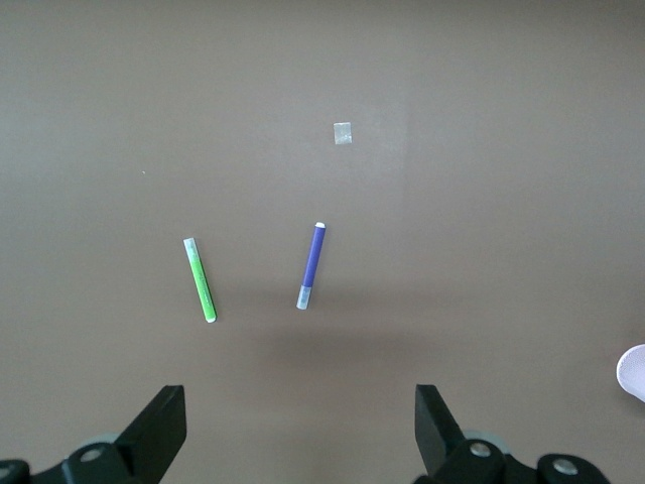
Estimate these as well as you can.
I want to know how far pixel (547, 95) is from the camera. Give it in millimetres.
538 millimetres
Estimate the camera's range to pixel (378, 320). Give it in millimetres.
590 millimetres
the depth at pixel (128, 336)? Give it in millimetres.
618 millimetres
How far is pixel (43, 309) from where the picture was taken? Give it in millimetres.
621 millimetres
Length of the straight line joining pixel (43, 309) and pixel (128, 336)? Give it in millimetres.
145 millimetres
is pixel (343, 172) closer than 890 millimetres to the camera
Yes
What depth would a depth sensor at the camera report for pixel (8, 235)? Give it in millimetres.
609 millimetres
